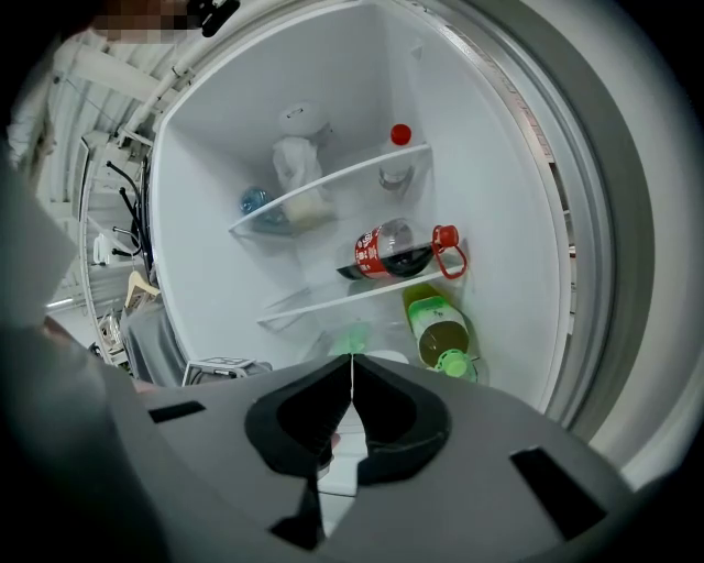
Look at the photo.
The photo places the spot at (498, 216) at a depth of 14cm.
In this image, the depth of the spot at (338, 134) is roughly 38cm.
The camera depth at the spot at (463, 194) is 19cm.
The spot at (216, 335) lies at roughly 22cm from the camera.
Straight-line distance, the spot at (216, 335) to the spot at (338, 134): 56cm.
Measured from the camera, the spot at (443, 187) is 23cm away.
